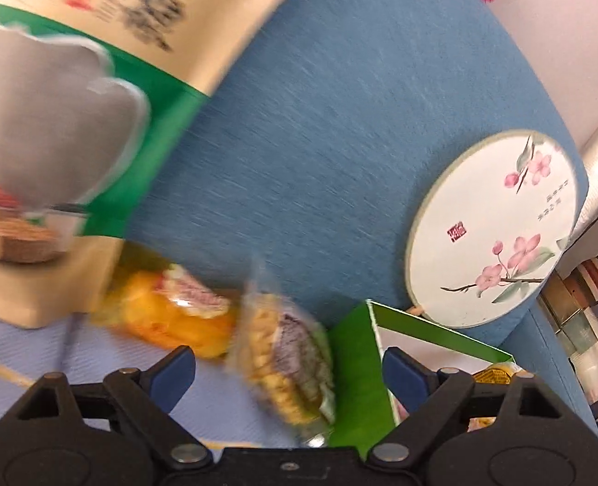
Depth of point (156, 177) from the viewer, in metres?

~0.191 metres

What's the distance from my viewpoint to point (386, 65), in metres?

~0.199 metres

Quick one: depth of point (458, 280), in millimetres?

~279 millimetres

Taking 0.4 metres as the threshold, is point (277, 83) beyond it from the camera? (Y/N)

N

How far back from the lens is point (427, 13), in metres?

~0.192 metres

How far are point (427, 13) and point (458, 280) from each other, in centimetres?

~21.9 centimetres

